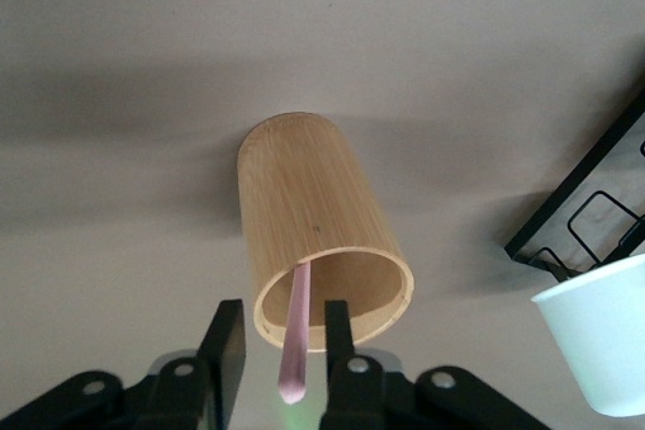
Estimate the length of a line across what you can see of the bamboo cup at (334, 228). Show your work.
Actual size ≈ 7.5 cm
Endpoints: (246, 239), (385, 222)
Size in pixels = √((385 − 246)² + (239 − 222)²) = 140 px
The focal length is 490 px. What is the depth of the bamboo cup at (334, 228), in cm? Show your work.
Distance = focal length × actual size ÷ size in pixels = 490 × 7.5 ÷ 140 = 26.2 cm
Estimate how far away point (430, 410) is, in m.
0.10
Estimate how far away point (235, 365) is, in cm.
14.3
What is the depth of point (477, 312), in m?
0.50
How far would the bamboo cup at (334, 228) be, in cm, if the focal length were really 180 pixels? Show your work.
Distance = focal length × actual size ÷ size in pixels = 180 × 7.5 ÷ 140 = 9.6 cm
